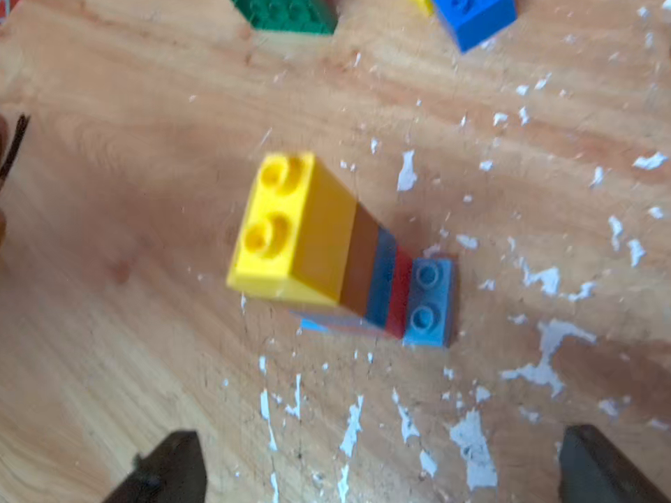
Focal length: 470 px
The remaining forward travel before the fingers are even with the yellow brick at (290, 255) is 3.3 centimeters.
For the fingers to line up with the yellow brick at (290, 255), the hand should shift 2.3 centimeters left.
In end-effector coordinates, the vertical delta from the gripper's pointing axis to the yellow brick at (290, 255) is 2.2 centimeters up.
